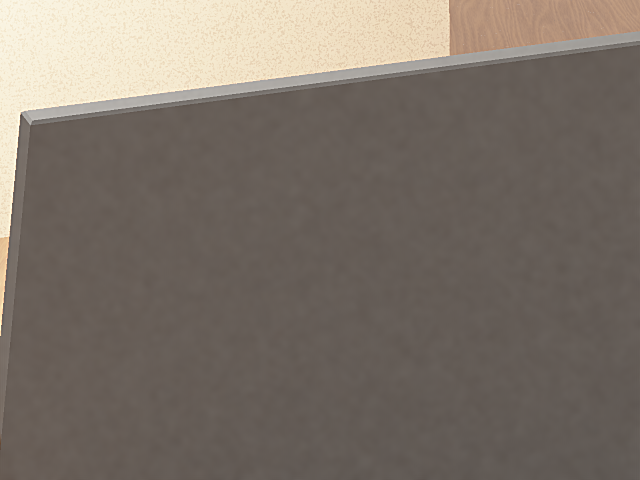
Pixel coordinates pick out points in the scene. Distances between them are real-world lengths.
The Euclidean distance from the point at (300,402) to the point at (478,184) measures 9.8 cm.
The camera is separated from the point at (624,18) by 207.3 cm.
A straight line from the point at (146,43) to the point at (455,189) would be 60.4 cm long.
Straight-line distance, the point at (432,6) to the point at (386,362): 65.0 cm.
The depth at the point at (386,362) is 94.0 cm.
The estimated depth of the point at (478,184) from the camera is 91.4 cm.
